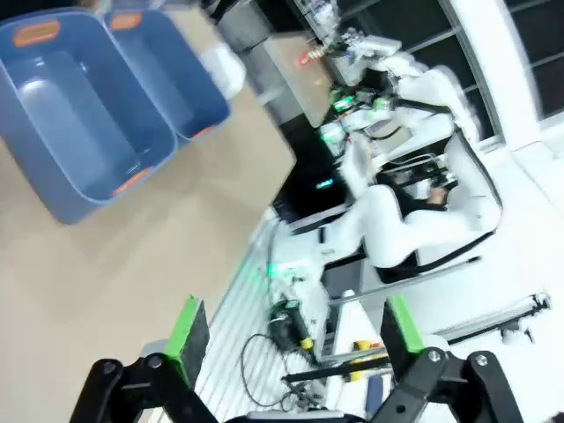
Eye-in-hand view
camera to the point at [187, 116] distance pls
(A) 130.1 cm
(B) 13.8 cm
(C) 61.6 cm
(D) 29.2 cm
(C)
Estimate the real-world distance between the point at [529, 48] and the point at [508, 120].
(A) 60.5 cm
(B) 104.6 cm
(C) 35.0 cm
(B)
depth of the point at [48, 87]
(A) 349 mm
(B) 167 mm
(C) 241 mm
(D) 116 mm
(A)
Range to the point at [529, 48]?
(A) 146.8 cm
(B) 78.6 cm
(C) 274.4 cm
(C)
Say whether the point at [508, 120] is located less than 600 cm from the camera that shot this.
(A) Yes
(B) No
(A)
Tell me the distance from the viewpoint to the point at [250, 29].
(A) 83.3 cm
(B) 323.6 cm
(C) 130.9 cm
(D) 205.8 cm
(B)
